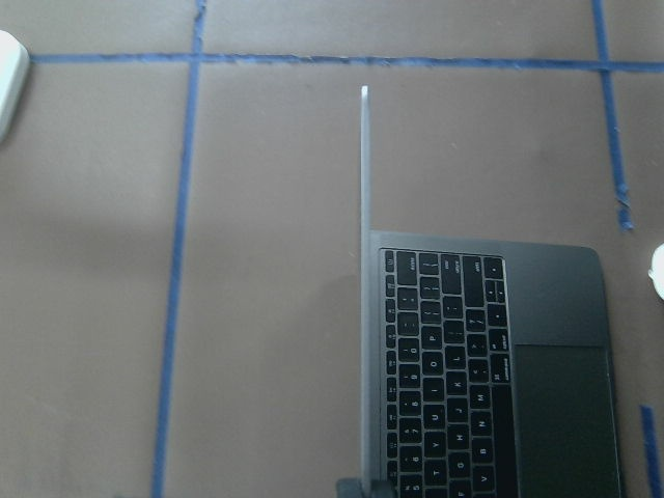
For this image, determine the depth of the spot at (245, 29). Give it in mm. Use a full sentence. The range from the camera to the spot at (245, 29) is 480 mm.
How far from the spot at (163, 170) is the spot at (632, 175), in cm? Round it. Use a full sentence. Measured in 3D, the distance from the spot at (632, 175) to the spot at (163, 170) is 43 cm.
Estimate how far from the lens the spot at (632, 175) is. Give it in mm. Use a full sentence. From the lens, the spot at (632, 175) is about 433 mm away.
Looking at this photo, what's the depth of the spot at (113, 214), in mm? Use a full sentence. The z-distance from the camera to the spot at (113, 214) is 444 mm.
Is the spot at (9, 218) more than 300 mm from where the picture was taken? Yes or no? yes
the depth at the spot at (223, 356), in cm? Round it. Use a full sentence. The spot at (223, 356) appears at a camera distance of 41 cm.
